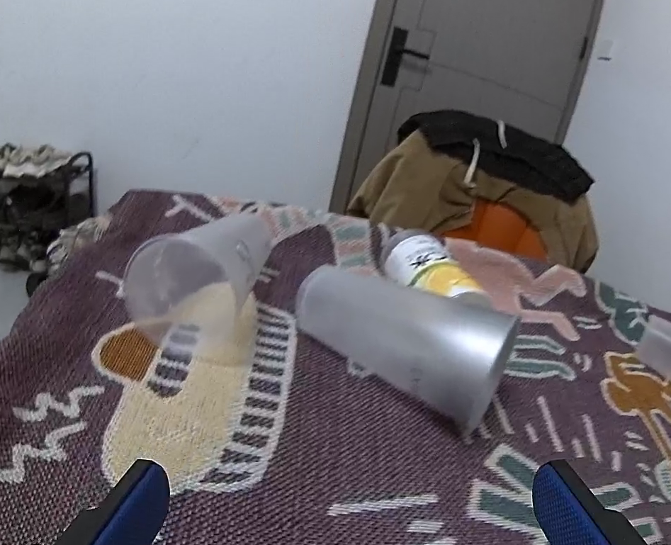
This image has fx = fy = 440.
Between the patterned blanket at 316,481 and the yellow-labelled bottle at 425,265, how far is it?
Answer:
0.21 meters
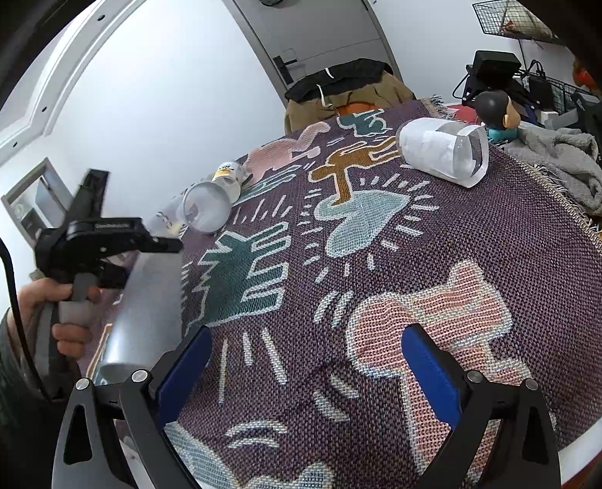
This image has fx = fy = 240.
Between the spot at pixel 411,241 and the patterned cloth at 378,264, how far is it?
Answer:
0.04 meters
